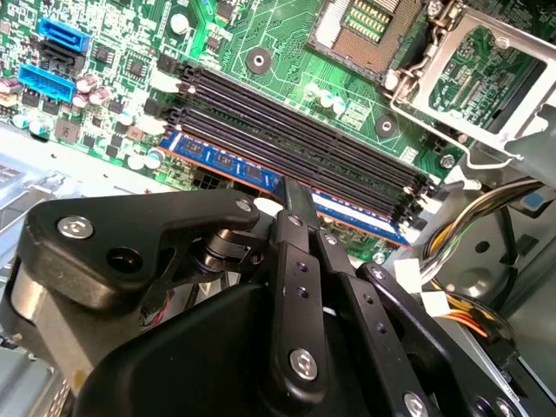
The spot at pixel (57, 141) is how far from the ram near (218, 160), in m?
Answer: About 0.088 metres apart.
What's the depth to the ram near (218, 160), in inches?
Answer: It's 6.3 inches away.
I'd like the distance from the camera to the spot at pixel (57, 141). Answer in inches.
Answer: It's 6.9 inches away.
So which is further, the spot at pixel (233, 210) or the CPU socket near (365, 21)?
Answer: The CPU socket near (365, 21) is more distant.
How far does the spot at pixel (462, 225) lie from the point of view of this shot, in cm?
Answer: Somewhere near 20.5 centimetres.
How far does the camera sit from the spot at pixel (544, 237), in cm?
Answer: It's 23.5 centimetres away.
